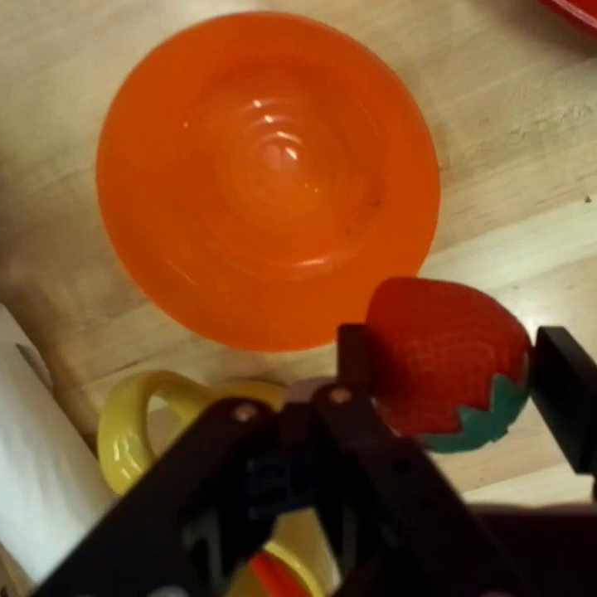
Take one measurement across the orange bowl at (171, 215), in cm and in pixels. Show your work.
Actual size: about 13.3 cm
Edge pixels: (136, 284), (392, 71)
Size in the image = sqrt((392 - 136)^2 + (284 - 71)^2) = 333 px
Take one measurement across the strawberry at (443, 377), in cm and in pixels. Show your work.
Actual size: about 4.6 cm
Edge pixels: (437, 453), (452, 282)
Size in the image = sqrt((452 - 437)^2 + (453 - 282)^2) = 172 px
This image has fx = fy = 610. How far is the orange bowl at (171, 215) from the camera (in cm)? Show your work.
Depth = focal length * actual size / size in the image = 610 * 13.3 / 333 = 24.4 cm
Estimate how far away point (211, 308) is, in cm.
25.3
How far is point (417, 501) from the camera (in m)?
0.087
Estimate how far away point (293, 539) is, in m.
0.219
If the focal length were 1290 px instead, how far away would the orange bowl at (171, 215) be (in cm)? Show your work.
Depth = focal length * actual size / size in the image = 1290 * 13.3 / 333 = 51.5 cm
